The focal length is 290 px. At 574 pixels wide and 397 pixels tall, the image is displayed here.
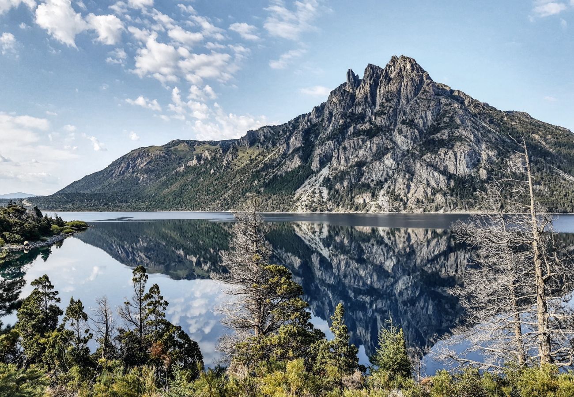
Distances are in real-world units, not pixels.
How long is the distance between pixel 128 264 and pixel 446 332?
64757mm

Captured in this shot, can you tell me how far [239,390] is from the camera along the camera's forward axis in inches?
424

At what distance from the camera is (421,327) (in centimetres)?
3391

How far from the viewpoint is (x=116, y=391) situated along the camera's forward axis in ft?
33.9

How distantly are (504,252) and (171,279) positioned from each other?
174ft

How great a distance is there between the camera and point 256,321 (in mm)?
20719

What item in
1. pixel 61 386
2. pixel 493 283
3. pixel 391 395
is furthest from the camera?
pixel 61 386

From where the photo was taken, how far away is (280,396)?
29.2 ft

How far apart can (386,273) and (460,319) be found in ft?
65.6

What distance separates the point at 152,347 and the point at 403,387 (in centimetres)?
1701

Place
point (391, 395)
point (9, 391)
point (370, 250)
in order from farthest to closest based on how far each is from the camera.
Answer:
point (370, 250) → point (391, 395) → point (9, 391)

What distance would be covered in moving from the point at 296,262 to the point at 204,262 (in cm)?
2129

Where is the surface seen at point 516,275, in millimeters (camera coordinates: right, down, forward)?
(9625, 3208, 12102)

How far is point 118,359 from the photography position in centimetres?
1855

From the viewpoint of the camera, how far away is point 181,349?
2141cm

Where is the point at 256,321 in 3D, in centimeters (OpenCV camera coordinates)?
(-220, 883, 2075)

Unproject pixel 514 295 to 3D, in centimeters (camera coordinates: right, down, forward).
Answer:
(1141, 486, 1448)

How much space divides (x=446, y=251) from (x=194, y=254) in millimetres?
62658

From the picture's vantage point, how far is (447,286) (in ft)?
152

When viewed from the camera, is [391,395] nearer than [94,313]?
Yes

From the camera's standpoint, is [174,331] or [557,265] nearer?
[557,265]

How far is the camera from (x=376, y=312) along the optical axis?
39.3 meters

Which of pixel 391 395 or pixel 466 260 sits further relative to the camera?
pixel 466 260
